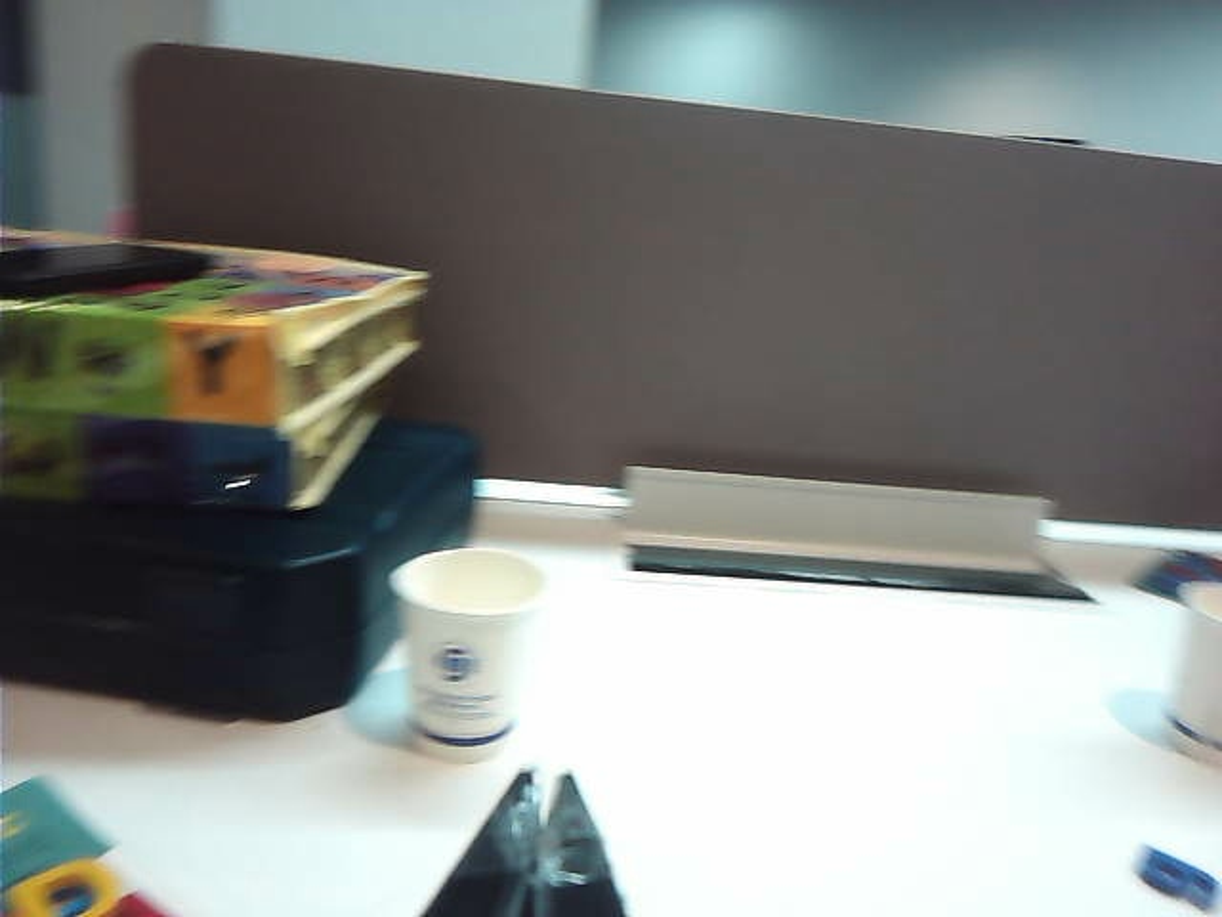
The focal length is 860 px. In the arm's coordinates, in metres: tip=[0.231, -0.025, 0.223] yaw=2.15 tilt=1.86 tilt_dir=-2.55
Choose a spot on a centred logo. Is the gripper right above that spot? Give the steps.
Centred logo: pixel (468, 652)
Going straight down, the gripper lands: below the picture
Gap right in the picture ≈ -0.056 m
Gap up in the picture ≈ 0.284 m
Picture right, in the arm's axes = (cos(yaw), sin(yaw)) = (cos(2.15), sin(2.15)) = (-0.547, 0.837)
Picture up, in the arm's axes = (-sin(yaw), cos(yaw)) = (-0.837, -0.547)
Move = gap right × picture right + gap up × picture up = -0.056 × (-0.547, 0.837) + 0.284 × (-0.837, -0.547) = (-0.207, -0.202) m
Goal = tip + move = (0.231, -0.025) + (-0.207, -0.202) = (0.024, -0.227) m
Length of the move = √((-0.207)² + (-0.202)²) = 0.289 m
Lined up (within 0.02 m)? 0.289 ≥ 0.02, so no
